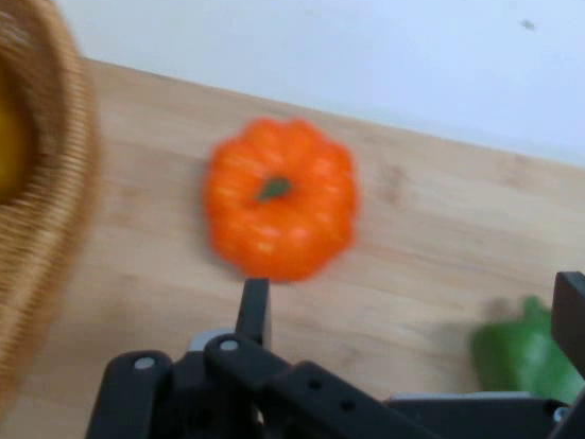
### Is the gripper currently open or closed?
The gripper is open.

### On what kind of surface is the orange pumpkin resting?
The orange pumpkin is resting on a light wooden surface.

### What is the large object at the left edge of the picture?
It is a woven basket.

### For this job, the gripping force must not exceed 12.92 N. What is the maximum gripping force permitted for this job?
The maximum permitted gripping force is 12.92 N.

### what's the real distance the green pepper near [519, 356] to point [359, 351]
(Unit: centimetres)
8.9 cm

